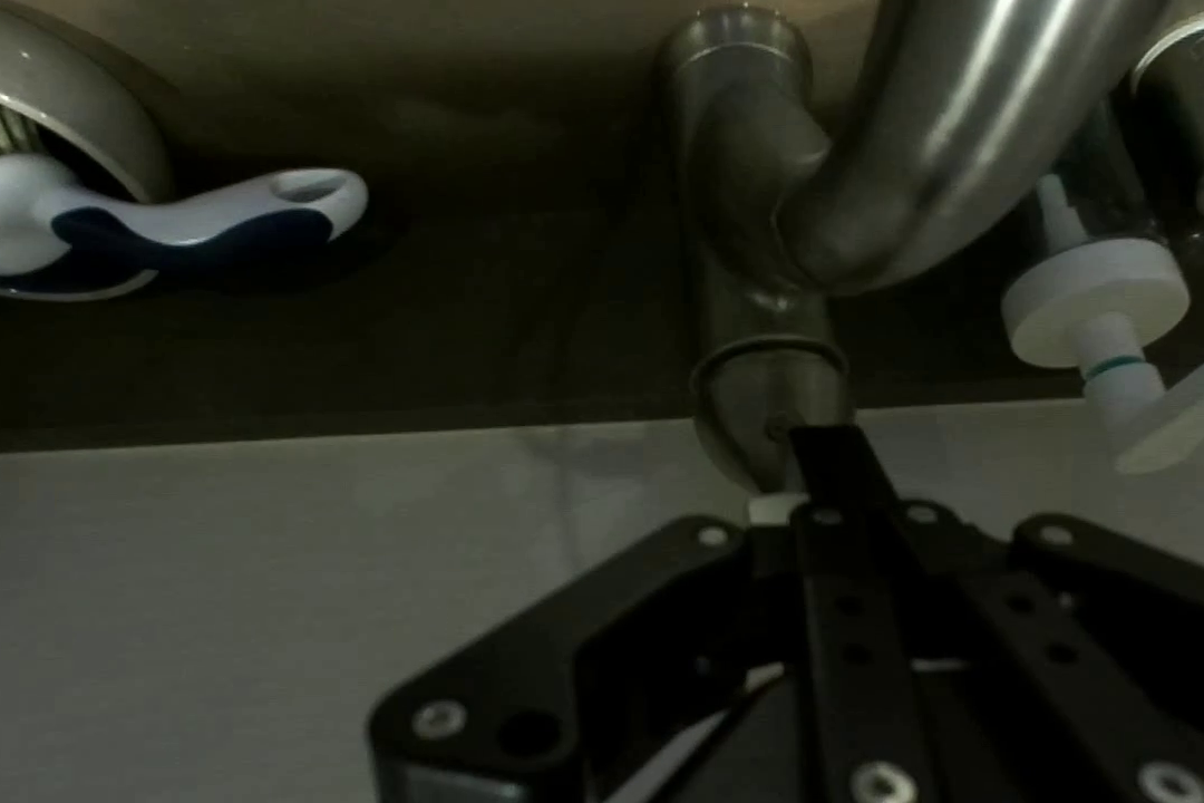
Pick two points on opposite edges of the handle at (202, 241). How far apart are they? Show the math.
Actual size ≈ 2.7 cm
Edges: (199, 194), (205, 268)
Size in the image = √((205 − 199)² + (268 − 194)²) = 74 px
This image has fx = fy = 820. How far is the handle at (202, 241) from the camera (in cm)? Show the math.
Distance from the camera = focal length × actual size ÷ size in the image = 820 × 2.7 ÷ 74 = 29.9 cm
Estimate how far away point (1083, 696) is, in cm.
8.1
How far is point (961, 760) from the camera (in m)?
0.082
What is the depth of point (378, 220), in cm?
37.6
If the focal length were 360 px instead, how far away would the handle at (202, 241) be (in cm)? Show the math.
Distance from the camera = focal length × actual size ÷ size in the image = 360 × 2.7 ÷ 74 = 13.1 cm
